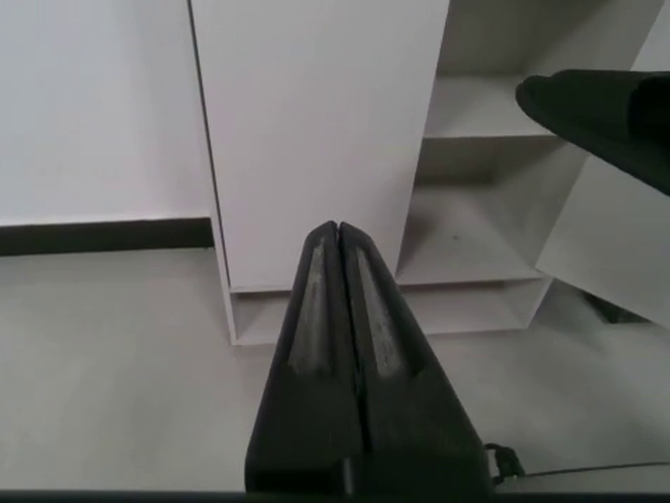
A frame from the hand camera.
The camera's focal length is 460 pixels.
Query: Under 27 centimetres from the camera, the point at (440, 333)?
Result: no
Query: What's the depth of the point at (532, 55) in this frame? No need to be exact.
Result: The camera is 55 centimetres from the point at (532, 55).
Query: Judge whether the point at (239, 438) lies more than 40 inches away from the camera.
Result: no
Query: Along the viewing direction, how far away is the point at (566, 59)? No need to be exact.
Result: Around 50 centimetres.
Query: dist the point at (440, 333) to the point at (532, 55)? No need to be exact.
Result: Somewhere around 36 centimetres.
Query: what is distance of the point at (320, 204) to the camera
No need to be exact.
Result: About 42 centimetres.
